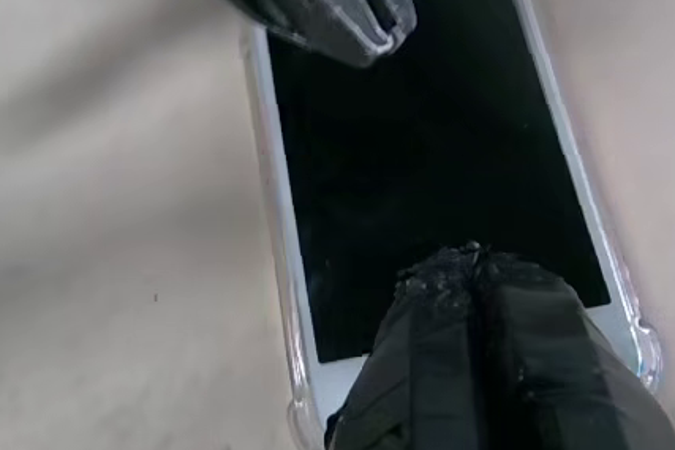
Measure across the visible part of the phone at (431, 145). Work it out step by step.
Physical size ≈ 5.9 cm
Edges: (265, 182), (566, 116)
Size in pixels = √((566 − 265)² + (182 − 116)²) = 308 px
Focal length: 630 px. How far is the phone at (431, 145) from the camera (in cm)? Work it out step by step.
Depth = focal length × physical size ÷ size in pixels = 630 × 5.9 ÷ 308 = 12.1 cm
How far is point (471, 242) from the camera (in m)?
0.111
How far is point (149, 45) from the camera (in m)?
0.132
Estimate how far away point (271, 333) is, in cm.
11.0
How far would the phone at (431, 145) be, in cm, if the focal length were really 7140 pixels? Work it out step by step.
Depth = focal length × physical size ÷ size in pixels = 7140 × 5.9 ÷ 308 = 136.8 cm
